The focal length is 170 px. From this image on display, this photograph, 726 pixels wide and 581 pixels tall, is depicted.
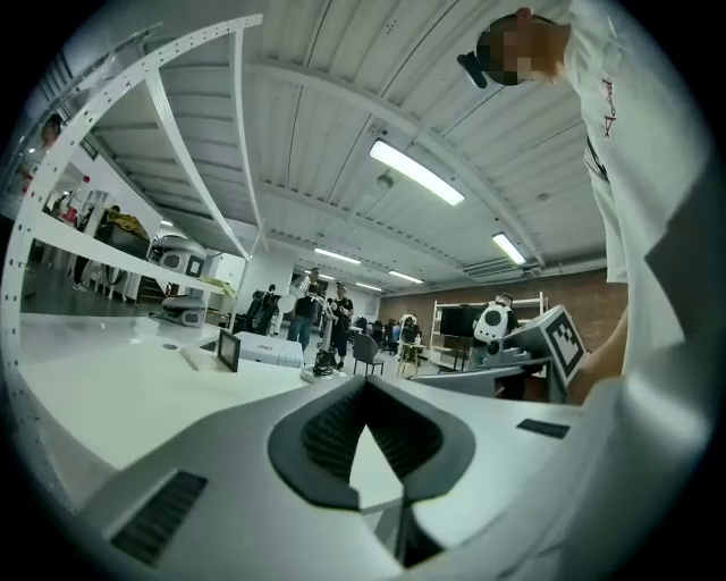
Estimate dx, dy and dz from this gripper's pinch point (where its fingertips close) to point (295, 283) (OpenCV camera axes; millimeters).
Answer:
(-203, -63, 376)

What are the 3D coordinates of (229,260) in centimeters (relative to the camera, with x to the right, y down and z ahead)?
(-372.4, -73.7, 411.3)

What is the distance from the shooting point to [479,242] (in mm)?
3061

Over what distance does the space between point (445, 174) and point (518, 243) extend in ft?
7.845

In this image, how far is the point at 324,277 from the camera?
15.536 feet

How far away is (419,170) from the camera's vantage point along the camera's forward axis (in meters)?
1.487

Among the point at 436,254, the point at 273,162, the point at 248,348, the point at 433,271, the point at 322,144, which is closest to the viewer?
the point at 248,348

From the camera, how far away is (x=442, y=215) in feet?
8.509

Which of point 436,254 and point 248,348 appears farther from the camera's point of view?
point 436,254

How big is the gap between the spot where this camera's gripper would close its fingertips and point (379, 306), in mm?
5467

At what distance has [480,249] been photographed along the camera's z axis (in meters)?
3.291

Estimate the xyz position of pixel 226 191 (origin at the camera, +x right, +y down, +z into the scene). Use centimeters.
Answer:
(-120.0, -84.7, 116.7)

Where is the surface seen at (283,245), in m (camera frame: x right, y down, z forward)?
(-2.314, -1.204, 4.711)

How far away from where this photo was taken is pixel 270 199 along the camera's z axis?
2.864 metres

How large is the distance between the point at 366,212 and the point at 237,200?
215.0 centimetres

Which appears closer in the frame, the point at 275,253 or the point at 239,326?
the point at 239,326

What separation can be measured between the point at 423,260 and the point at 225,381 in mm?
4586

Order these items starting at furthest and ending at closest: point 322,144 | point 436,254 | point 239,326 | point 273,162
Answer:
1. point 436,254
2. point 239,326
3. point 273,162
4. point 322,144

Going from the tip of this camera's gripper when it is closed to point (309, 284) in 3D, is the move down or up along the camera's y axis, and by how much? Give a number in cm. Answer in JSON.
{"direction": "up", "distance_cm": 6.0}

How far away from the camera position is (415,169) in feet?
4.859

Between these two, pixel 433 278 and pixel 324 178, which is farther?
pixel 433 278

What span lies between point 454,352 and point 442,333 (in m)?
0.626

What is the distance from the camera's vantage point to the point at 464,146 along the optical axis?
1.377 meters

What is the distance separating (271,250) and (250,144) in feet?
10.795

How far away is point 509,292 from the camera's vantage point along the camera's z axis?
3646 millimetres

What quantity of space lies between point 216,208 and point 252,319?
2458 millimetres

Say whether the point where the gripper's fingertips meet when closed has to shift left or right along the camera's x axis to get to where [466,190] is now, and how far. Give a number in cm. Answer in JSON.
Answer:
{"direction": "right", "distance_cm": 142.8}
